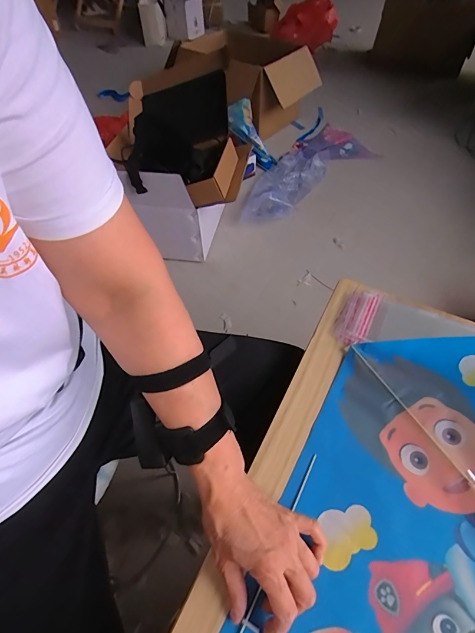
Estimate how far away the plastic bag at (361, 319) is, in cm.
54.5
